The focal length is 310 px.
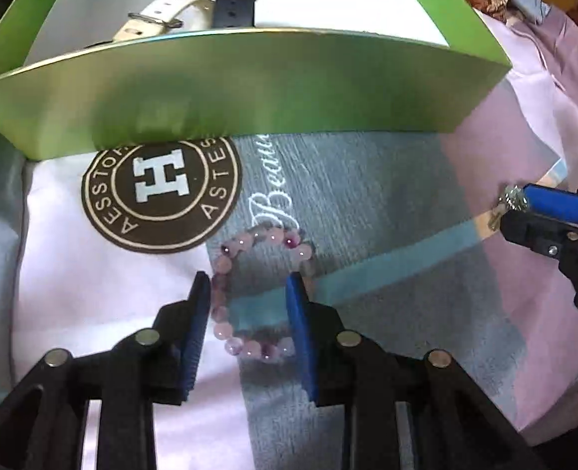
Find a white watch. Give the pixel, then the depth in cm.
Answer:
[163,18], 10.0 cm

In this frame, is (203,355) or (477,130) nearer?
(203,355)

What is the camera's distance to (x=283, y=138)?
16.1cm

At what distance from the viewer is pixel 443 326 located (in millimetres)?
143

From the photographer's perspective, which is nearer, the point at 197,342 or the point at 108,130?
the point at 197,342

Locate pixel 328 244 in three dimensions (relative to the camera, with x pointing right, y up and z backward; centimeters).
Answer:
(1.9, -0.5, -14.8)

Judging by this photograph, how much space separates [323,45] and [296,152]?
0.220ft

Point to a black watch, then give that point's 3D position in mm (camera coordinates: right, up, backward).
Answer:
(235, 6), at (-20, 100, -106)

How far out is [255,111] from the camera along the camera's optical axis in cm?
13.6

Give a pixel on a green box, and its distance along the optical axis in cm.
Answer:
[228,86], 11.5 cm

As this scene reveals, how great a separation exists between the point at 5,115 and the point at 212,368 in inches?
5.92

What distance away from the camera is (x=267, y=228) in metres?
0.14

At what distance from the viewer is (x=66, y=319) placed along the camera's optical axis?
11.2 cm

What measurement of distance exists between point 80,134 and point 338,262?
5.66 inches

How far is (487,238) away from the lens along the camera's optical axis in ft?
0.54

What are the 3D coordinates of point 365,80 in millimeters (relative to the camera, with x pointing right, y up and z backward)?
(37, 69, -124)

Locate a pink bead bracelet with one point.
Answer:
(248, 345)

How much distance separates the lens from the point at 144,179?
13.9 centimetres

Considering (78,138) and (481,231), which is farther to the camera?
(481,231)

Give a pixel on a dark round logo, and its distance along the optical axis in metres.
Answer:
[160,193], 0.139 metres

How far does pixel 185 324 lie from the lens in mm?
87

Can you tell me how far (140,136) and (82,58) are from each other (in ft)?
0.20
